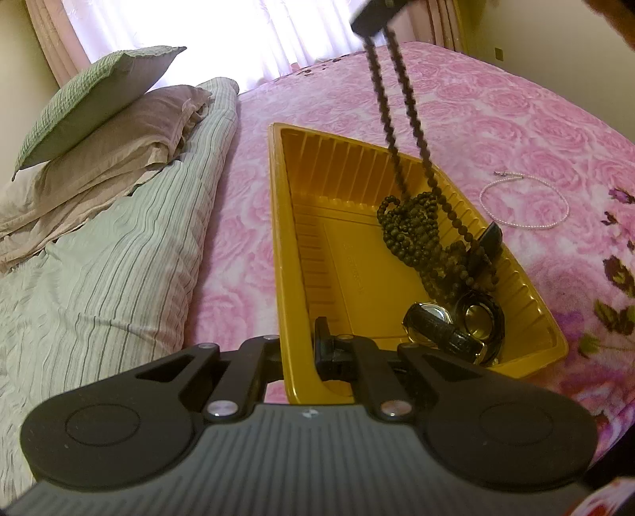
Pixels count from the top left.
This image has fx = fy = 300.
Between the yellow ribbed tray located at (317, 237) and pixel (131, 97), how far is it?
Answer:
About 0.543 m, straight-line.
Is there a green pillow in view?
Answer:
Yes, a green pillow lies on top of the pile at the left.
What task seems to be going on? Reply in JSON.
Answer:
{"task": "moving a dark bead necklace into or out of a yellow tray"}
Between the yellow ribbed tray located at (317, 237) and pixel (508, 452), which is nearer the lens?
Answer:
Pixel (508, 452) is nearer the lens.
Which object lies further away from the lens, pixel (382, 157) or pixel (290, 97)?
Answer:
It's pixel (290, 97).
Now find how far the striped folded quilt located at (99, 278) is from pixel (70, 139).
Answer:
Best guess: 0.428 m.
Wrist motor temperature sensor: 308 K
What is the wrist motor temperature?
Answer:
The wrist motor temperature is 308 K.
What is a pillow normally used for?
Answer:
Resting the head
